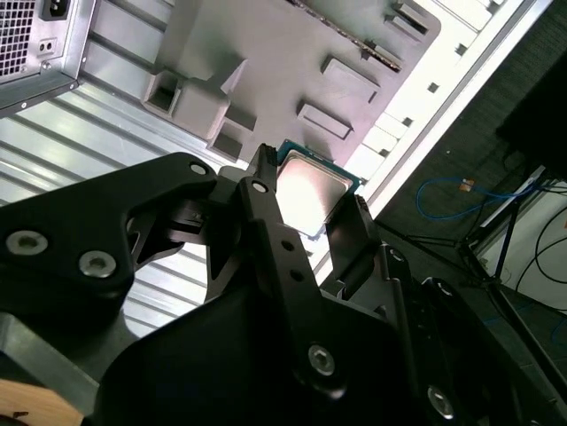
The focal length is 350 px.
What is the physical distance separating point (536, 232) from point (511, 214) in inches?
7.37

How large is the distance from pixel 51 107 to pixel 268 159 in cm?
33.6

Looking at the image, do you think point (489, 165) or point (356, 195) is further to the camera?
point (489, 165)

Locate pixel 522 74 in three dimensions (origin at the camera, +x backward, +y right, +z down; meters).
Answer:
(-1.114, 0.770, -0.437)

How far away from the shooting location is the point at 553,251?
1314mm

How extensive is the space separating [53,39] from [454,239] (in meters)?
1.49

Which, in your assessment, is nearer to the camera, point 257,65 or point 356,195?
point 356,195

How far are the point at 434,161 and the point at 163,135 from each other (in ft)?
3.76

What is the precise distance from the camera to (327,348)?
0.07 m

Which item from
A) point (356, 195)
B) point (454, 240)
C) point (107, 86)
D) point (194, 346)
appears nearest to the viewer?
point (194, 346)

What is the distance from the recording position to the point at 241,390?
60 mm

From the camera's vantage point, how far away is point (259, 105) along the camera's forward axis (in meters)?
0.35

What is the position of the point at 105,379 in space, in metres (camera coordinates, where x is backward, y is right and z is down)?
(-0.055, -0.028, 0.027)

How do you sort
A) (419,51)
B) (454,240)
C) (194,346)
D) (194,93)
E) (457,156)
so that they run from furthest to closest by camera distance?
(454,240) → (457,156) → (419,51) → (194,93) → (194,346)

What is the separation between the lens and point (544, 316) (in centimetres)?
163.0

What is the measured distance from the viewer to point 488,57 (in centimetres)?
32.9

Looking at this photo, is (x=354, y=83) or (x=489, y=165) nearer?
(x=354, y=83)

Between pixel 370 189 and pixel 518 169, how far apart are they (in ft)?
3.84

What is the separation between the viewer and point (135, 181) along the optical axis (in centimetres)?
9.0

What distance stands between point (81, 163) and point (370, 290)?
0.39 m

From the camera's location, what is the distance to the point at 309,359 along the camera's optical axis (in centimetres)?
6.4

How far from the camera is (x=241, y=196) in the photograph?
0.11 m

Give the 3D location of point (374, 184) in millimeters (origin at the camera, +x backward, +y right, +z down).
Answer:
(-402, 105, -31)
